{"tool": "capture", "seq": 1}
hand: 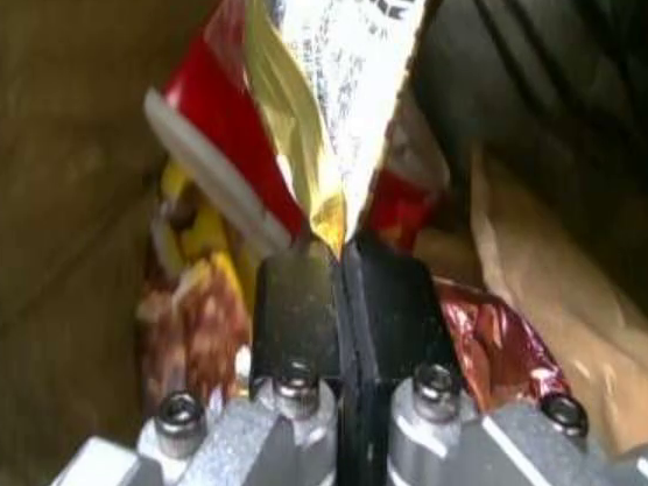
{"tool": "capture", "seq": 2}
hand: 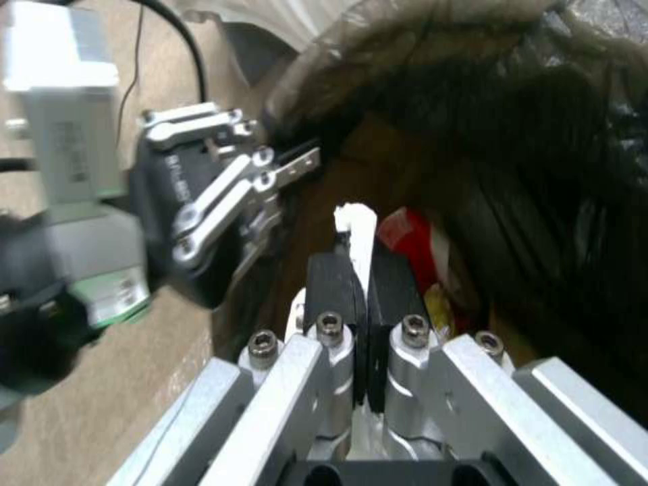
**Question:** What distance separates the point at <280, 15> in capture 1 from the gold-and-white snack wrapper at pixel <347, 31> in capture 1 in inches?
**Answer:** 0.7

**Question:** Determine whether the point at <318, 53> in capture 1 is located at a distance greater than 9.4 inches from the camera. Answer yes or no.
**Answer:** no

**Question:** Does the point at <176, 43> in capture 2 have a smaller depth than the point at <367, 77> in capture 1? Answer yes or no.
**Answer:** no

